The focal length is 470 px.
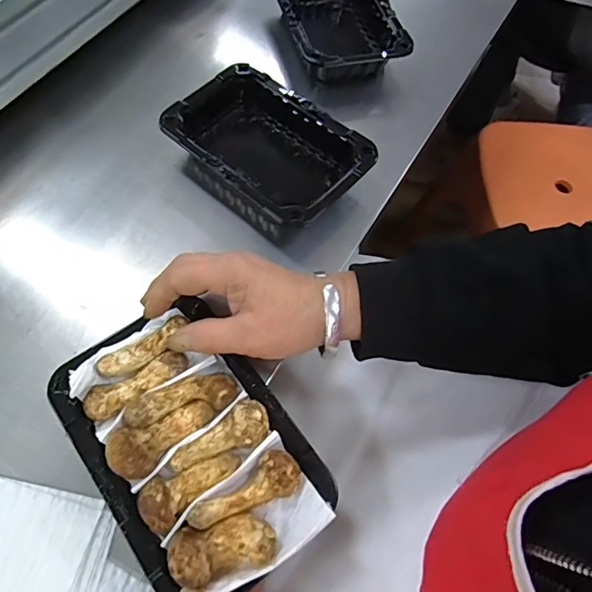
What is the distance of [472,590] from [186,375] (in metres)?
0.205

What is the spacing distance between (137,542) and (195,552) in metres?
0.041

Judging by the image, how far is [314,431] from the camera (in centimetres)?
40.8

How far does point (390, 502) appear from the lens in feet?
1.150

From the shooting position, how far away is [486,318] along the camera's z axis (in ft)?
1.046

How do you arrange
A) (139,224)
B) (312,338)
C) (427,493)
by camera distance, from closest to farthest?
(312,338) → (427,493) → (139,224)

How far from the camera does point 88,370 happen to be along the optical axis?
0.314 meters

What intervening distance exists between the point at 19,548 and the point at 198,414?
5.86 inches

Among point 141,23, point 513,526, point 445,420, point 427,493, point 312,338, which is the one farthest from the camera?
point 141,23

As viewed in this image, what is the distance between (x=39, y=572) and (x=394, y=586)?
9.10 inches

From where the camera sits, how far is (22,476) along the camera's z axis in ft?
1.056

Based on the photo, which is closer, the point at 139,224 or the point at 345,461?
the point at 345,461

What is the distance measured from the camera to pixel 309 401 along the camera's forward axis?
0.430 m

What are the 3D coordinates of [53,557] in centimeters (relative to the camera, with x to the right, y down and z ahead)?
(-16.1, 17.3, 30.3)

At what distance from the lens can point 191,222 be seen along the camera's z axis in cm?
43.5

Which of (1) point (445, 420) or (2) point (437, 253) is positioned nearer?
(2) point (437, 253)

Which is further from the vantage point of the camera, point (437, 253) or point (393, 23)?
point (393, 23)

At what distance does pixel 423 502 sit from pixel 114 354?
243mm

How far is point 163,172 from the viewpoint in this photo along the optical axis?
18.42 inches

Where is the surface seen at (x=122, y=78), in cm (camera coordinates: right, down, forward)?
(-19.7, -24.6, 51.2)

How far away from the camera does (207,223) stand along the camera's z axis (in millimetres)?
435

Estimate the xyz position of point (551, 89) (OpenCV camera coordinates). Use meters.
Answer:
(0.606, -0.492, 1.135)

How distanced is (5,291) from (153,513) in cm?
24.8
